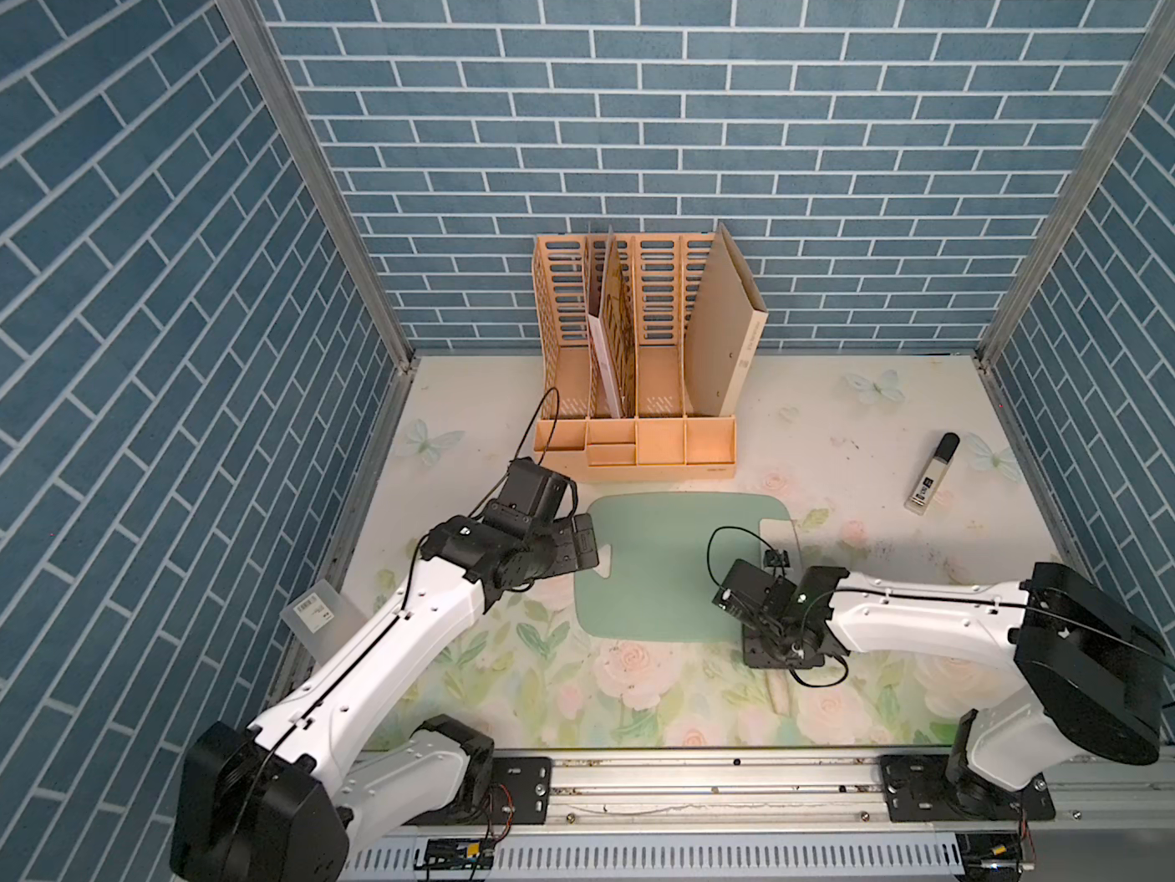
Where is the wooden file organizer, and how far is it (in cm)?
(612, 344), 92.4 cm
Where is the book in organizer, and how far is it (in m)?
(610, 332), 0.911 m
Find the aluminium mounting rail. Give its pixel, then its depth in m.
(803, 822), 0.742 m
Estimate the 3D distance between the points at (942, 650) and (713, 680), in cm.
39.1
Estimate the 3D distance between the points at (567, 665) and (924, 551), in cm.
57.0
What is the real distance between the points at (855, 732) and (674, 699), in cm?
23.9
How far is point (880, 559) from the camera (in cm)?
95.7
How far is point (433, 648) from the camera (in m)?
0.51
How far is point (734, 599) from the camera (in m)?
0.69
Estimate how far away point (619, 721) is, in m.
0.81
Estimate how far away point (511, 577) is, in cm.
57.8
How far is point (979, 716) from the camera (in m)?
0.67
